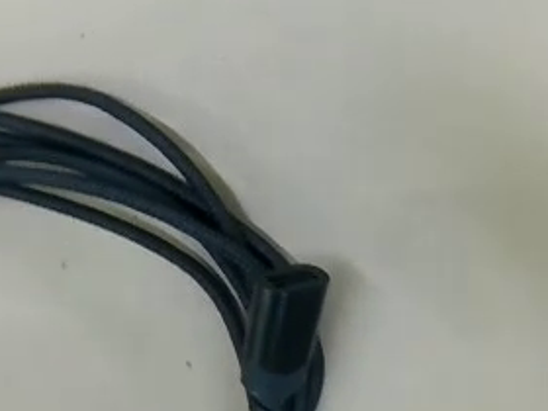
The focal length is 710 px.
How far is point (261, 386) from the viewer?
0.588ft

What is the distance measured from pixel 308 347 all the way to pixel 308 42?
0.253 feet

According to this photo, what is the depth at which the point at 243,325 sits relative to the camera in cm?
18.9

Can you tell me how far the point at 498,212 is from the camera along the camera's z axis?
6.90 inches

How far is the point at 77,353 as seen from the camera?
0.205 m

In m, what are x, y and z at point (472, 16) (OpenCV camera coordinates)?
(0.048, -0.047, 0.165)

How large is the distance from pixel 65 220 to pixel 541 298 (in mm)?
132

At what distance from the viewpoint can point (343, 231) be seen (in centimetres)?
18.3

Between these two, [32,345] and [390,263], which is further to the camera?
[32,345]

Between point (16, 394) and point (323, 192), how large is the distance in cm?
11.9

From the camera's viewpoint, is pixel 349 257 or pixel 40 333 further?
pixel 40 333

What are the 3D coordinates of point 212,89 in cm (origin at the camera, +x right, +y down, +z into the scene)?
(-1.6, -3.0, 18.0)

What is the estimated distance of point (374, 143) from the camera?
177 millimetres

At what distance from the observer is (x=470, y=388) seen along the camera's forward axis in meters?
0.187

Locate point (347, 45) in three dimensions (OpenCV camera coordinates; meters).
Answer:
(0.018, -0.040, 0.172)

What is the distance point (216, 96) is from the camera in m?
0.181

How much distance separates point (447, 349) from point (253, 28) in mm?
98

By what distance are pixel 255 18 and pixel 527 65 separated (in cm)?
6.8

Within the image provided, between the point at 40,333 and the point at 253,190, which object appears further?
the point at 40,333

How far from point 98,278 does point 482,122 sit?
113 millimetres

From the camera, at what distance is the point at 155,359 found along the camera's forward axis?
0.201m
